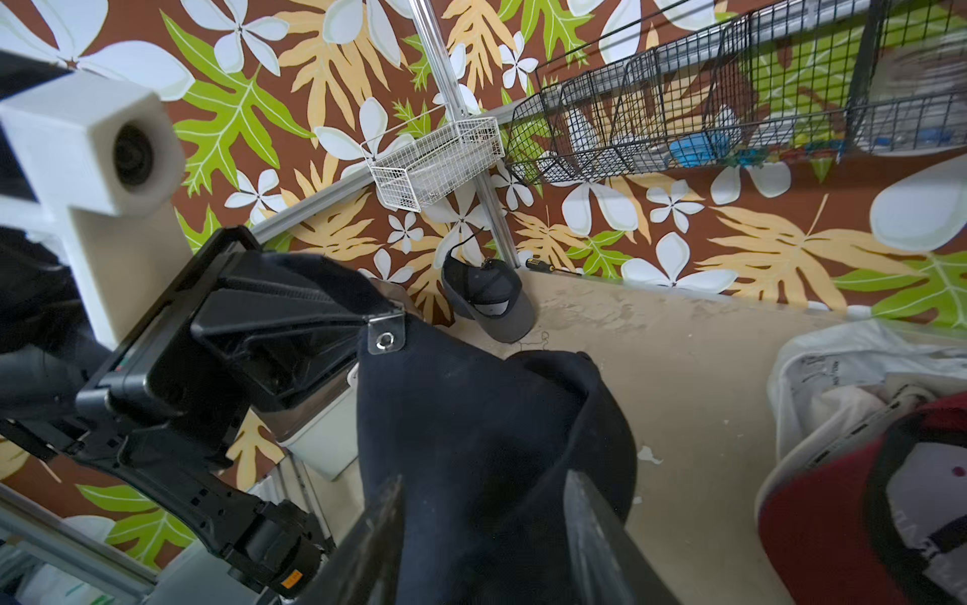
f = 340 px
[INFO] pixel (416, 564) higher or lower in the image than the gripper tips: lower
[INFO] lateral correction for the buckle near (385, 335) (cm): left: 4.2
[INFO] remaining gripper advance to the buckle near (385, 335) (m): 0.061
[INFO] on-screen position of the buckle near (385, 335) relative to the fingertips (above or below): above
